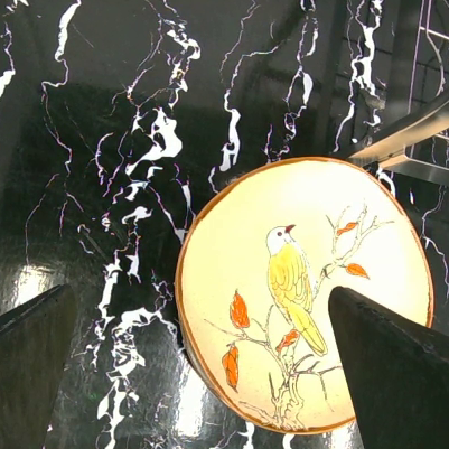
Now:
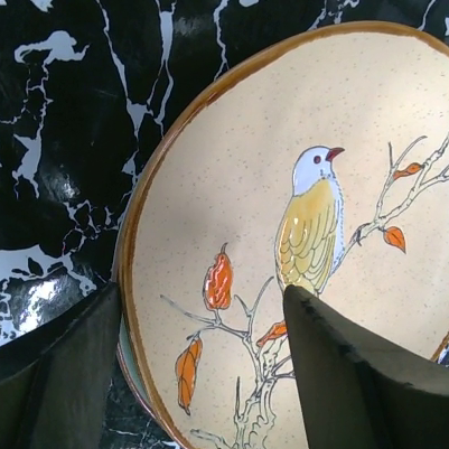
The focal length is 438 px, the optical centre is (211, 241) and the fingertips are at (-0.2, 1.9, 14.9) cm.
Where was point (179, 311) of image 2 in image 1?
[217, 329]
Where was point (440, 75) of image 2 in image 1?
[338, 173]
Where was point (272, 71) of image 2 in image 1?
[232, 197]
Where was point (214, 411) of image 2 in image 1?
[256, 393]
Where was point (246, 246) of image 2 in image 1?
[250, 288]
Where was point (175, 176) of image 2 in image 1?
[195, 254]
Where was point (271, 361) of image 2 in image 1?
[290, 361]
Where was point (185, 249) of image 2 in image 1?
[212, 294]
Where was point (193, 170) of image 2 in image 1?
[205, 252]
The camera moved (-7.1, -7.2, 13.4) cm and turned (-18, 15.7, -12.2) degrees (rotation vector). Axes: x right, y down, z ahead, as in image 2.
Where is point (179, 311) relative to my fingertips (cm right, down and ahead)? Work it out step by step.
Same point in image 1: (217, 329)
Lens distortion: small
Corrected for the turn = (217, 329) rotated by (18, -15.7, 12.2) degrees = (90, 177)
Shift in y = 177 - 311 = -134 px
Pixels from centre = 177 - 241 = -64 px
Depth = (focal length * move down - pixels from centre * move ahead) / shift = (438 * (-7.2) - (-64) * 13.4) / (-134) = (-3153.6 - (-857.6)) / (-134) = -2296 / (-134) = 17.1 cm
Right of the camera = (x - centre x) * depth / focal length = (179 - 211) * 17.1 / 438 = -1.2 cm
Down from the camera = (y - centre y) * depth / focal length = (311 - 241) * 17.1 / 438 = 2.7 cm
Offset = (right, down, depth) - fingertips = (-1.2, 2.7, 17.1) - (-0.2, 1.9, 14.9) = (-1.0, 0.8, 2.2) cm
Is that point where the fingertips would close? no
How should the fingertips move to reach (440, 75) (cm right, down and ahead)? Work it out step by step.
Same point in image 1: (338, 173)
Lens distortion: small
Corrected for the turn = (338, 173) rotated by (18, -15.7, 12.2) degrees = (248, 45)
Shift in x = 248 - 440 = -192 px
Pixels from centre = 248 - 211 = 37 px
Depth = (focal length * move right - pixels from centre * move ahead) / shift = (438 * (-7.1) - 37 * 13.4) / (-192) = (-3109.8 - 495.8) / (-192) = -3605.6 / (-192) = 18.8 cm
Right of the camera ≈ 10.0 cm
Down from the camera ≈ -7.2 cm
Offset = (right, down, depth) - fingertips = (10.0, -7.2, 18.8) - (-0.2, 1.9, 14.9) = (10.2, -9.1, 3.9) cm
Is that point where the fingertips would close? no
